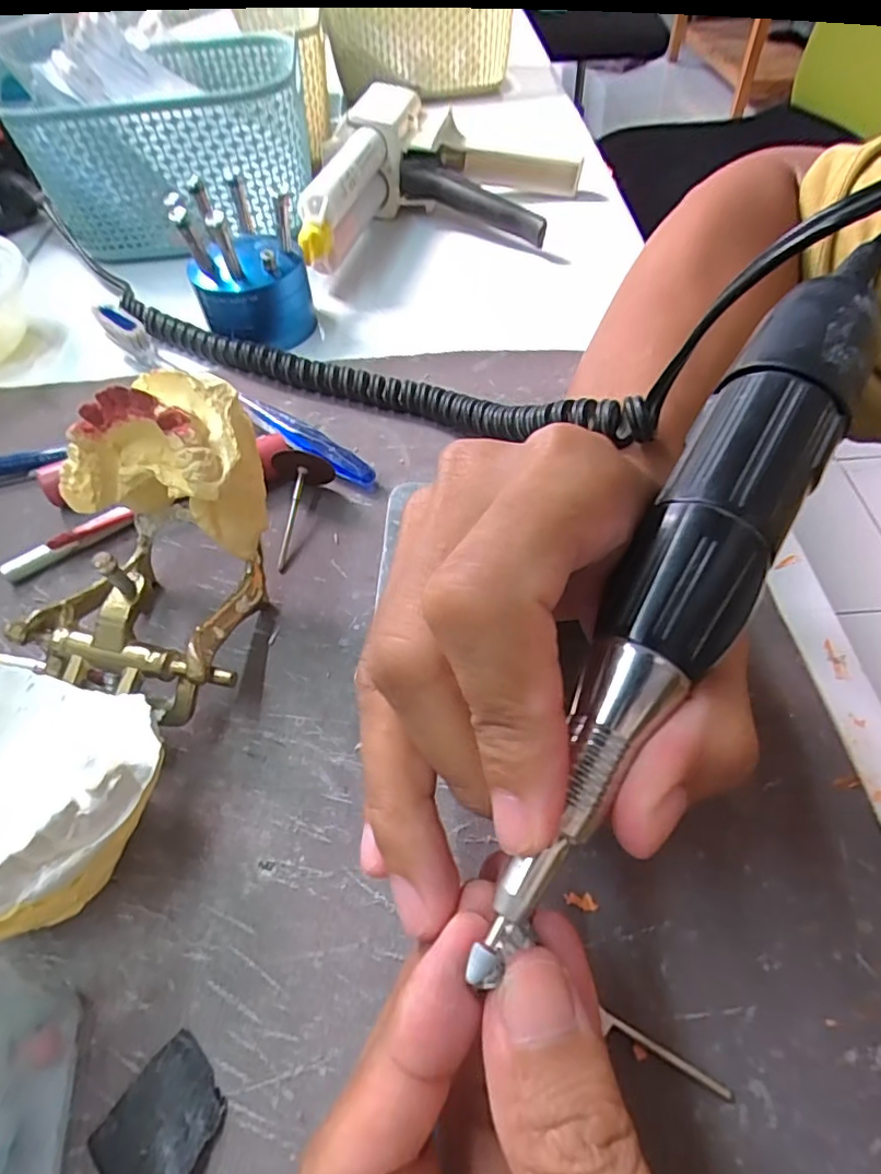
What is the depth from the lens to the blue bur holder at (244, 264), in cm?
31.4
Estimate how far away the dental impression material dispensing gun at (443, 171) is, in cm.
38.8
